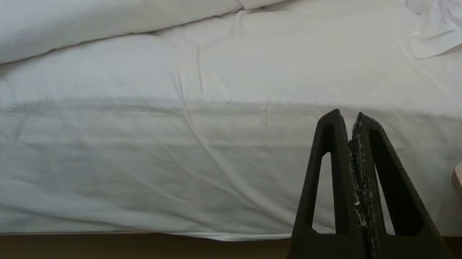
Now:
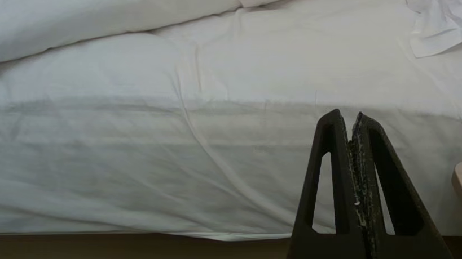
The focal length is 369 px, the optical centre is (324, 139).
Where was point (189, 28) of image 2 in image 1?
[190, 30]
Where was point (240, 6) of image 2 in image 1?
[241, 8]
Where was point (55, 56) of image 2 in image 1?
[58, 57]
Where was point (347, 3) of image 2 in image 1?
[347, 4]
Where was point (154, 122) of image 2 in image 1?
[156, 122]
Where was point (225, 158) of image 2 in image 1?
[226, 158]
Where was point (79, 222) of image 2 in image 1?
[81, 222]
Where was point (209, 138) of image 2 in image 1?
[210, 138]
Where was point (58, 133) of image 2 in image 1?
[61, 133]
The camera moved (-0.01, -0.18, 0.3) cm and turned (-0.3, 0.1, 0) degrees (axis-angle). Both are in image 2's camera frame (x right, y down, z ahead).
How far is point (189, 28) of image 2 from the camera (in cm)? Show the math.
In image 1: (190, 30)
Lens distortion: small
Corrected for the turn = (190, 30) rotated by (0.3, -0.1, 0) degrees = (189, 28)
Shift in x = 189 - 189 = 0 px, too small to triangulate
Depth by eye: about 57.3 cm
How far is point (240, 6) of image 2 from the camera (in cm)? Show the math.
In image 1: (241, 8)
Lens distortion: small
Corrected for the turn = (241, 8) rotated by (0.3, -0.1, 0) degrees = (240, 6)
Shift in x = 240 - 240 = 0 px, too small to triangulate
Depth by eye: about 62.9 cm
